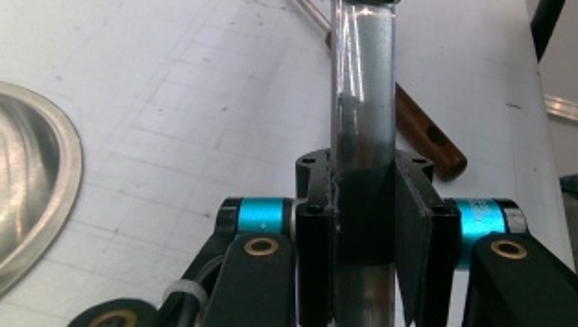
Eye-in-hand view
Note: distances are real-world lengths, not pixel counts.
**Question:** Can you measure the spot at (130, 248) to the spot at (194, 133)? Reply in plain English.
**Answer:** The distance of the spot at (130, 248) from the spot at (194, 133) is about 2.8 in.

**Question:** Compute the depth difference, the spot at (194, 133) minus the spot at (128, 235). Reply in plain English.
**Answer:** The depth offset of the spot at (194, 133) relative to the spot at (128, 235) is 1.5 in.

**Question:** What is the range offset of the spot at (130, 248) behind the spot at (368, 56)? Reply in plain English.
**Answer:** The depth gap between the spot at (368, 56) and the farther spot at (130, 248) is 3.9 in.

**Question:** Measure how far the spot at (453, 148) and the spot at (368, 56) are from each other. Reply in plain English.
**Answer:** Taking depth into account, the spot at (453, 148) and the spot at (368, 56) are 5.5 in apart.

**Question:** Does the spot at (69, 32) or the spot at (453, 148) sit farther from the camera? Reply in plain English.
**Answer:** Of the pair the spot at (69, 32) and the spot at (453, 148), the one farther out is the spot at (69, 32).

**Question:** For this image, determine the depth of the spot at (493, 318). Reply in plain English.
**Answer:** The distance from the camera to the spot at (493, 318) comes out to 2.3 in.

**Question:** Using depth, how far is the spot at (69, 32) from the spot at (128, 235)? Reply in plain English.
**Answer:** The vector from the spot at (69, 32) to the spot at (128, 235) has a length of 6.2 in.

